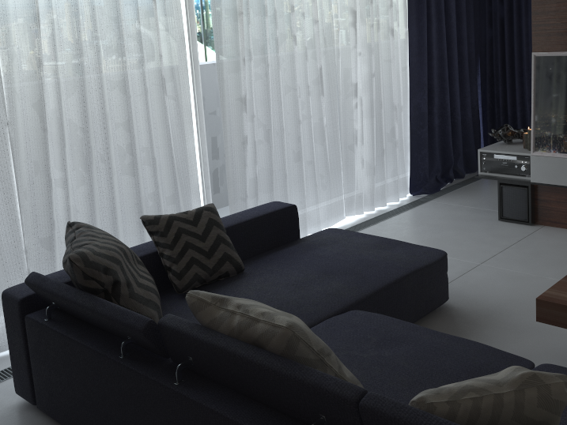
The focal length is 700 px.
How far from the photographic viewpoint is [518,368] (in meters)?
1.76

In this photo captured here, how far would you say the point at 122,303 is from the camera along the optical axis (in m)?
2.66

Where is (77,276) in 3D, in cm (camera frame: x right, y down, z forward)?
(-74, 23, 258)

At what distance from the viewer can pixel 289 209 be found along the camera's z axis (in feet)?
12.9

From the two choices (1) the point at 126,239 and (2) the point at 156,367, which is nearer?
(2) the point at 156,367

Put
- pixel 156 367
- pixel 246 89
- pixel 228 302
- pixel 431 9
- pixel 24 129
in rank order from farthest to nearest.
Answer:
pixel 431 9 > pixel 246 89 > pixel 24 129 > pixel 156 367 > pixel 228 302

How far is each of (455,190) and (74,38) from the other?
3.57 m

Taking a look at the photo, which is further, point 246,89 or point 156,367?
point 246,89

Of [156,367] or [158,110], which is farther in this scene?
[158,110]

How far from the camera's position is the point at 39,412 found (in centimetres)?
301

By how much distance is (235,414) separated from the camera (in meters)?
2.04

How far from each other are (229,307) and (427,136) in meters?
4.04

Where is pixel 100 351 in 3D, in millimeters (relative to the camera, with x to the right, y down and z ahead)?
(-630, 476, 2493)

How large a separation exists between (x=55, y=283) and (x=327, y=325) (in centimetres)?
106

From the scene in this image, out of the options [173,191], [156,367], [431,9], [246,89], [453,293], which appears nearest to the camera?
[156,367]

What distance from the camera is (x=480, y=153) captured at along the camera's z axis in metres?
5.06

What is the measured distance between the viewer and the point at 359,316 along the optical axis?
9.67 ft

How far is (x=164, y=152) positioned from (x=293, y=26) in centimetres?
126

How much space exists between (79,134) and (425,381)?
2.22 m

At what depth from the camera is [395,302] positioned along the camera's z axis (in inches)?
130

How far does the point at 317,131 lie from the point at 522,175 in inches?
58.5

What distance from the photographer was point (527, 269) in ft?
13.4

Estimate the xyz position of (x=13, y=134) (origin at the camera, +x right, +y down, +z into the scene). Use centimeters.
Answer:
(-131, -38, 340)
